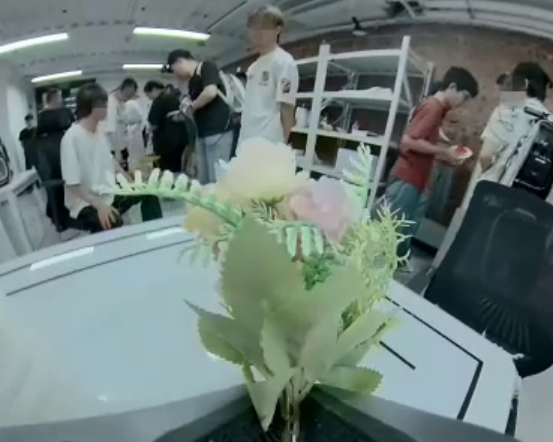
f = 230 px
What distance separates pixel (390,69) from the camera? Round it. Don't use digits.
Answer:
two hundred sixteen centimetres
Which is nearer to the camera, would you say: pixel (292,80) or pixel (90,303)?
Answer:
pixel (90,303)
Can you tell me which is farther away, pixel (415,342) or pixel (382,177)?
Answer:
pixel (382,177)
Compute the depth of pixel (499,268) in camera coordinates. Round it. Don't use digits.
Answer:
forty-seven centimetres
